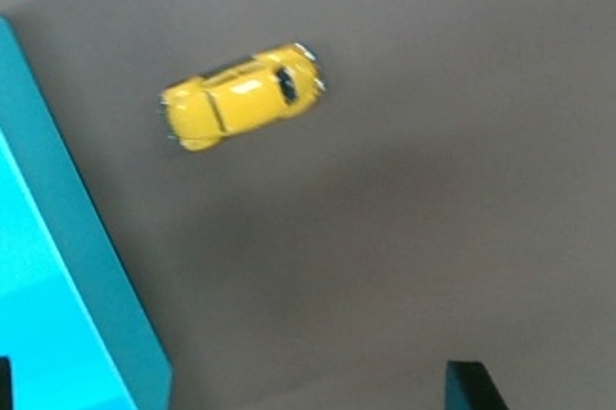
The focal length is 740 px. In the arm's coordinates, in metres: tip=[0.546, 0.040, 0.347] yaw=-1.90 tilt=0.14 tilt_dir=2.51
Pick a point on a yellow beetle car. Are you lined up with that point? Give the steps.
Yellow beetle car: pixel (274, 84)
Spot straight below the gripper: (280, 94)
Gap right in the image ≈ -0.003 m
Gap up in the image ≈ 0.006 m
Image right, in the arm's axes = (cos(yaw), sin(yaw)) = (cos(-1.90), sin(-1.90)) = (-0.323, -0.946)
Image up, in the arm's axes = (-sin(yaw), cos(yaw)) = (0.946, -0.323)
Move = gap right × image right + gap up × image up = -0.003 × (-0.323, -0.946) + 0.006 × (0.946, -0.323) = (0.007, 0.001) m
Goal = tip + move = (0.546, 0.040) + (0.007, 0.001) = (0.553, 0.041) m
Length of the move = √(0.007² + 0.001²) = 0.007 m
Lined up (within 0.02 m)? 0.007 < 0.02, so yes
